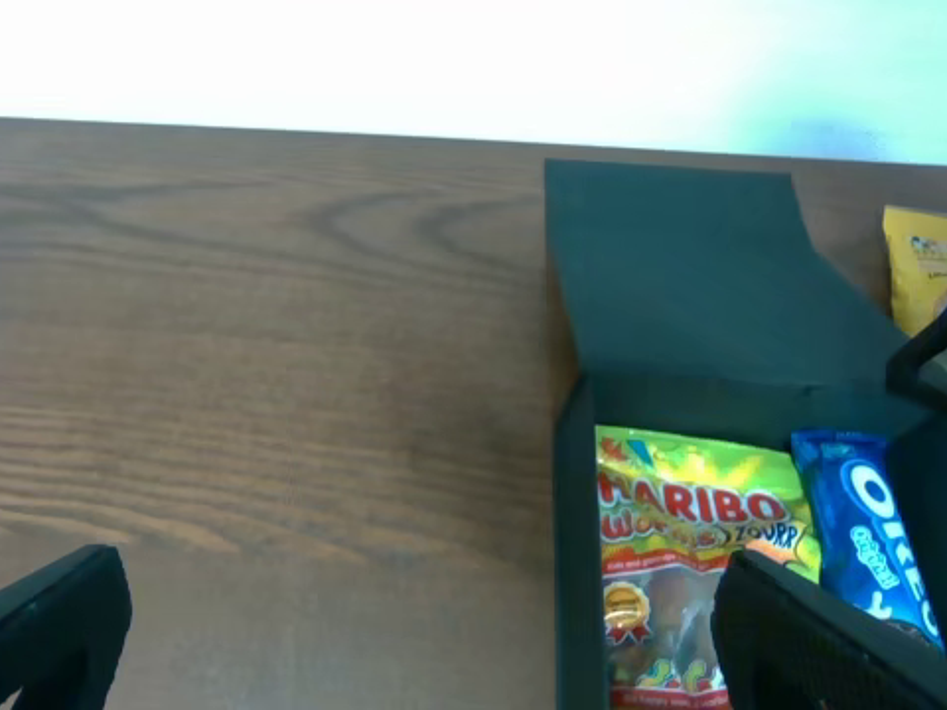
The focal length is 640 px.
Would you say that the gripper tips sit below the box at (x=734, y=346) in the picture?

Yes.

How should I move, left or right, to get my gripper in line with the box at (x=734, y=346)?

Right.

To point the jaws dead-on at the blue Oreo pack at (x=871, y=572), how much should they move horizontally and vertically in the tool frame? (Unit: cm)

Right 23.1 cm, down 16.8 cm.

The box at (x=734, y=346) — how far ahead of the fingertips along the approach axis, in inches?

Around 9.9 in.

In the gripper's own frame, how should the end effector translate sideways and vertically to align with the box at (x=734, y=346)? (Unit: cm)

Right 17.7 cm, down 7.9 cm.

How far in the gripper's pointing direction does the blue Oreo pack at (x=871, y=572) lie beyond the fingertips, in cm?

Around 17.0 cm.

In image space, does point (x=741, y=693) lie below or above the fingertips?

Below.

